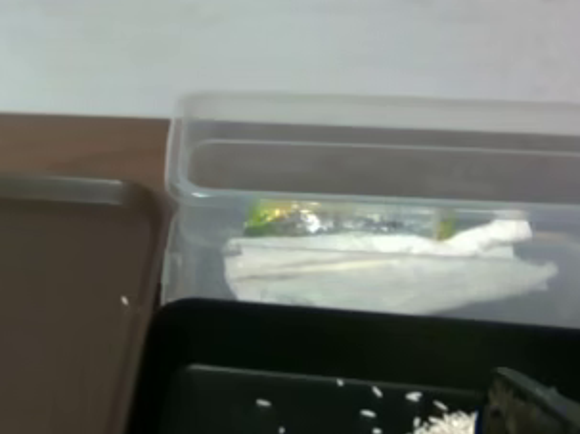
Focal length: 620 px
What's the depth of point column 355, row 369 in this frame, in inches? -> Looks like 13.6 inches.
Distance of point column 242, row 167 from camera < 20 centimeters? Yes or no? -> No.
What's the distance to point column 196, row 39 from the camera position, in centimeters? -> The camera is 57.4 centimeters from point column 196, row 39.
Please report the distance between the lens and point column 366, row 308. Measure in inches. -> Estimated at 15.1 inches.
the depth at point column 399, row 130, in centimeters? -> Roughly 44.6 centimeters from the viewpoint.
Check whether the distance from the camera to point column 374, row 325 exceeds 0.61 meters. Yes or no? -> No.
